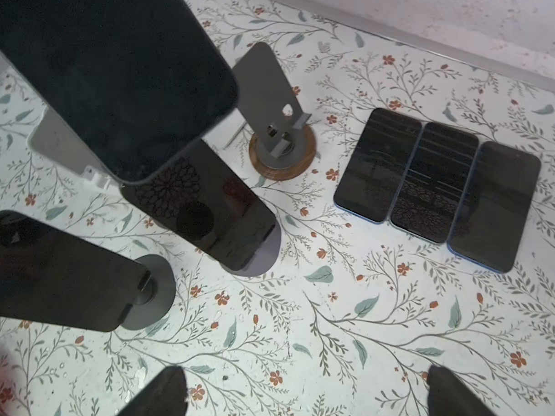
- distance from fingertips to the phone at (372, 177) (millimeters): 319
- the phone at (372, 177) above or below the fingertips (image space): above
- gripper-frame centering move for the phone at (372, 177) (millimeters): 87 to the right and 54 down
